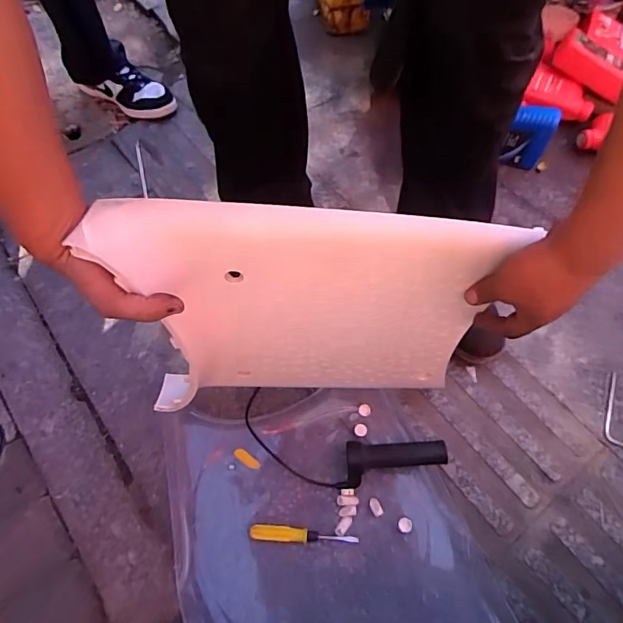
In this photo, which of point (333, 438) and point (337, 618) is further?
point (333, 438)

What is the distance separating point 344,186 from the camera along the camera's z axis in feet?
3.206

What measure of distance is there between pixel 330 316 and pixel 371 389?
0.260 m

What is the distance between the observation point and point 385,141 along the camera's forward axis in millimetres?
1041

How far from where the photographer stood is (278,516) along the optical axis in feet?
2.170

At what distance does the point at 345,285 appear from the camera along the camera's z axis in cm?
48.8

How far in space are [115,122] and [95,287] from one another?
85.7 centimetres

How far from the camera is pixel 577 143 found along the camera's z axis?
3.373ft

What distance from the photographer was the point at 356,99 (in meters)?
1.124

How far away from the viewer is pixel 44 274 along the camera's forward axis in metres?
0.869

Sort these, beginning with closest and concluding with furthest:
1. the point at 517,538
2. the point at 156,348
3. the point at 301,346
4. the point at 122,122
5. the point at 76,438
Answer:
the point at 301,346
the point at 517,538
the point at 76,438
the point at 156,348
the point at 122,122

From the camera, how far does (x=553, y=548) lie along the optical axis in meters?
0.650

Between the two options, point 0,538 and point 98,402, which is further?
point 98,402

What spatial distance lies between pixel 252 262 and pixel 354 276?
0.107m

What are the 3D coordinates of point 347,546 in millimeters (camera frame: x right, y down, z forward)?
(51, 334, 649)

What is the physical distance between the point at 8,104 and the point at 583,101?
1.151m

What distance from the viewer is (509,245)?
43.4 centimetres

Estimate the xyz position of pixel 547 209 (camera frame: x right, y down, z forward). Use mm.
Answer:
(485, -209, 939)

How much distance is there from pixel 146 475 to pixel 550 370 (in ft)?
2.228

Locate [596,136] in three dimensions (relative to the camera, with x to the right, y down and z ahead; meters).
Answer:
(0.619, -0.381, 0.993)

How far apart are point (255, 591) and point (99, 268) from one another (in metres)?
0.478

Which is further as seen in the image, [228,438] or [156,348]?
[156,348]

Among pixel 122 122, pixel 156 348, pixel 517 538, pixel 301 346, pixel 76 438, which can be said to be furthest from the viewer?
pixel 122 122
